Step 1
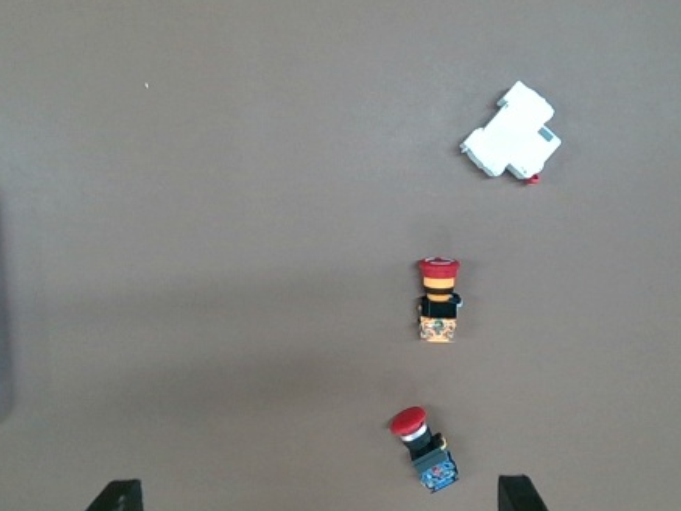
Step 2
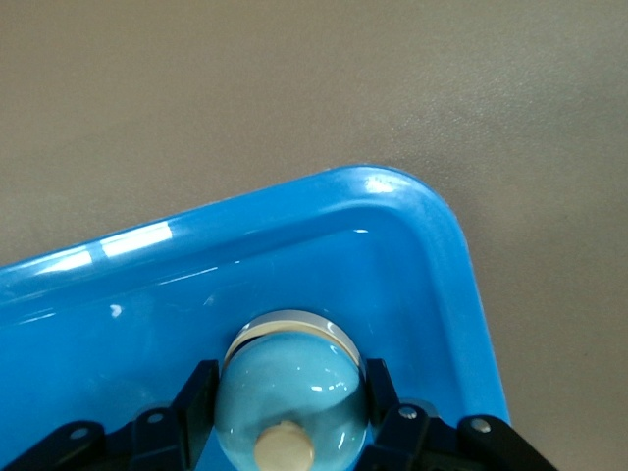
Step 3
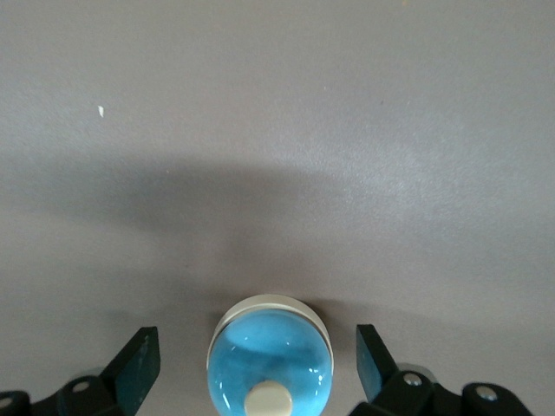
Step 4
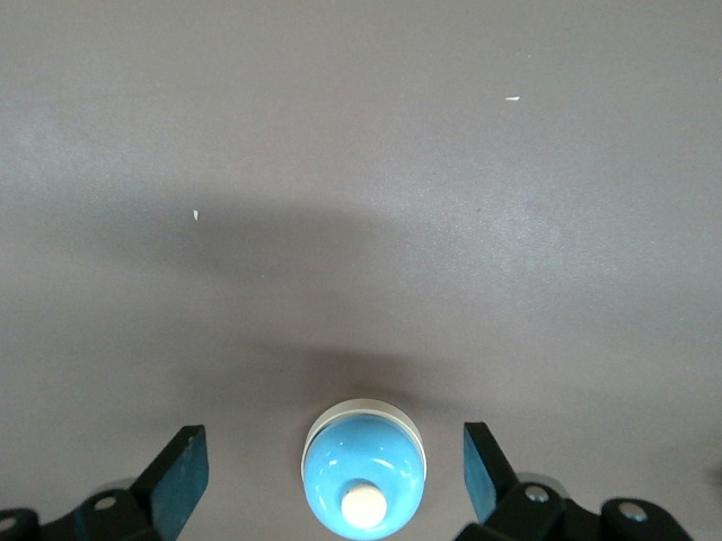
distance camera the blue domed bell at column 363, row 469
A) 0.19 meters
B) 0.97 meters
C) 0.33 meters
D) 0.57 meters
A) 0.19 meters
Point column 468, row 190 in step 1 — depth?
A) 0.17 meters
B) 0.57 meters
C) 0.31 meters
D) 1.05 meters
B) 0.57 meters
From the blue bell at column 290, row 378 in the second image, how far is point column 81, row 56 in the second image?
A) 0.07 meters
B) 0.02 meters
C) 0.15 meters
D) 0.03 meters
C) 0.15 meters
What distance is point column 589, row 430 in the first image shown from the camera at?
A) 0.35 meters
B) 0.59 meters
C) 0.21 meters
B) 0.59 meters
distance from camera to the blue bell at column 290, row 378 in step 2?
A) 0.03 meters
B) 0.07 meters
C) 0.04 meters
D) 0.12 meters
D) 0.12 meters
